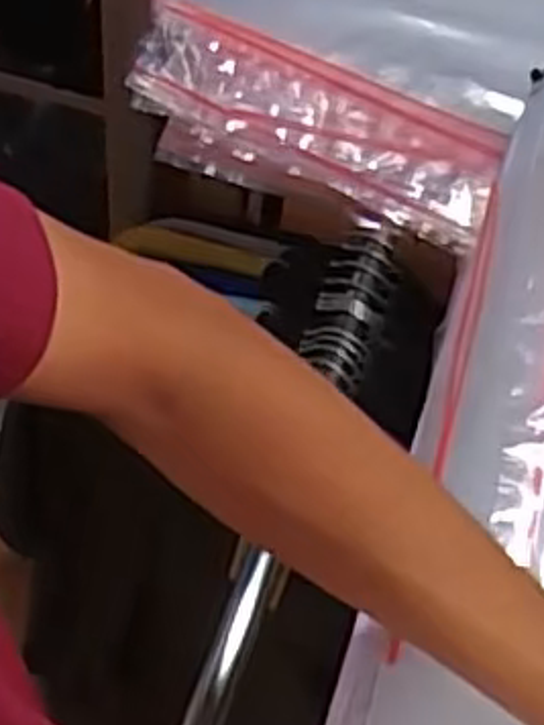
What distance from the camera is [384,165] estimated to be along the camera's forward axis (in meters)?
0.779

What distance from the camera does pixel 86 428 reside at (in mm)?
1068

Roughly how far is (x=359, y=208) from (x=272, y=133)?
8.1 centimetres

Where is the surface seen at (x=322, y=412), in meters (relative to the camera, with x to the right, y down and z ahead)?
(0.019, 0.018, 0.442)

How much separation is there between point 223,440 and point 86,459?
66.9 centimetres

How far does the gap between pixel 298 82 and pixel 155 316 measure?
403 millimetres

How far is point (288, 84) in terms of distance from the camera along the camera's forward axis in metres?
0.791

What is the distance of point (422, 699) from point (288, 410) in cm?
14.7

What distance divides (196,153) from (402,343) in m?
0.197

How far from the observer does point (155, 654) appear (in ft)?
3.560

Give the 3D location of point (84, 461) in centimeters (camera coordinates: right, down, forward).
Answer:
(-17.6, 9.1, 107.8)

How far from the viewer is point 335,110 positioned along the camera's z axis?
2.575 feet

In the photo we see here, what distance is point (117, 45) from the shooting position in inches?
31.53

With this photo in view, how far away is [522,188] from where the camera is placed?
636 millimetres

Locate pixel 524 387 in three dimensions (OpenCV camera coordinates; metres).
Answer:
(0.120, 0.011, 0.564)

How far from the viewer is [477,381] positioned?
1.871 feet

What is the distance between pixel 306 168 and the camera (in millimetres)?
784
